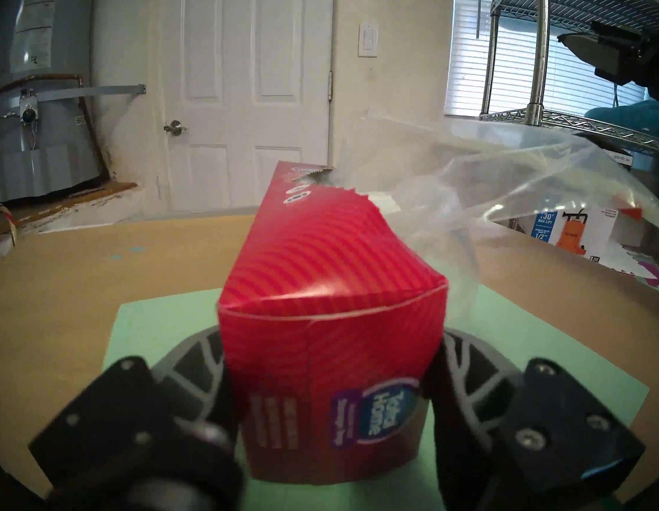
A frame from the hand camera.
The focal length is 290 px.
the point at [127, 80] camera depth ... 47.7 inches
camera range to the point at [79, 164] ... 45.4 inches
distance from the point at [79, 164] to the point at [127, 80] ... 18.6 inches
